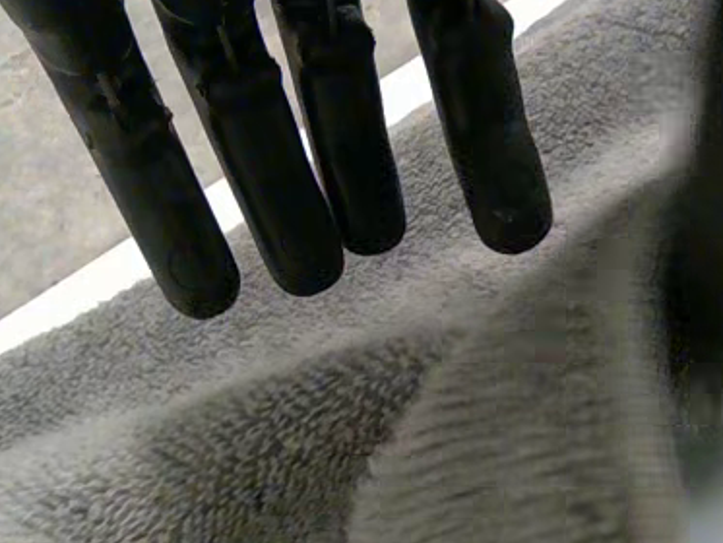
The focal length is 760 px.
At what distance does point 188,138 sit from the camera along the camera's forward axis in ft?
2.05

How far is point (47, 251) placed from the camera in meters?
0.59

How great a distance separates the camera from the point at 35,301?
0.59 meters

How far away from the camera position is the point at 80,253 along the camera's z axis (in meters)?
0.60

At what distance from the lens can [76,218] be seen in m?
0.60

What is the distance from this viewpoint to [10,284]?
0.59 metres

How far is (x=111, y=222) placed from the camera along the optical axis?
0.61 meters

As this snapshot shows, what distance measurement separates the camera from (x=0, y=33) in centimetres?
56.8
